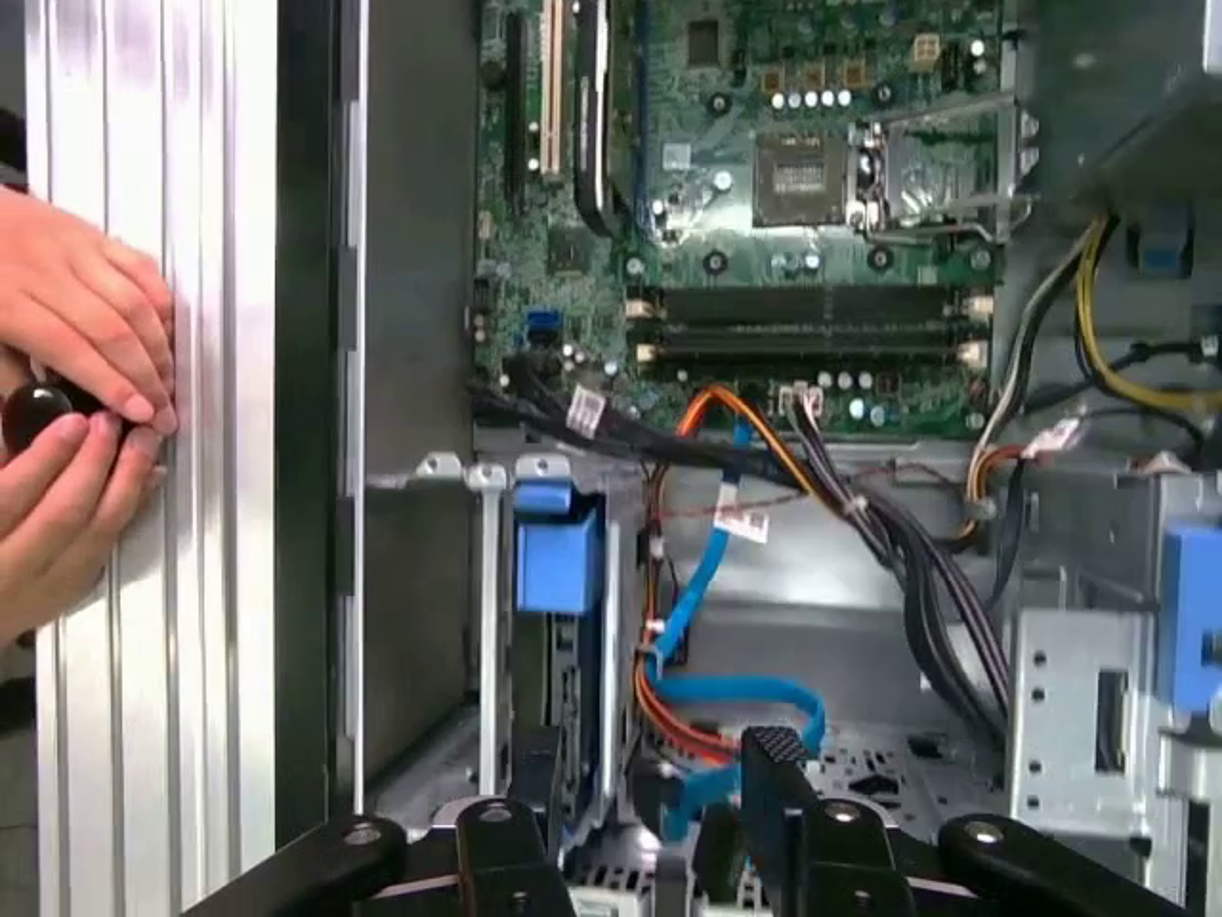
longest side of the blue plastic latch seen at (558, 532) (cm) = 4.1
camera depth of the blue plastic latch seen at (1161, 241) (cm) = 33.3
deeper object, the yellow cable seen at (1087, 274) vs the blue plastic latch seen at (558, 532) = yellow cable
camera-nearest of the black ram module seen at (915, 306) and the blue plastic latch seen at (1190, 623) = blue plastic latch
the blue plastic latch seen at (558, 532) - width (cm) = 2.6
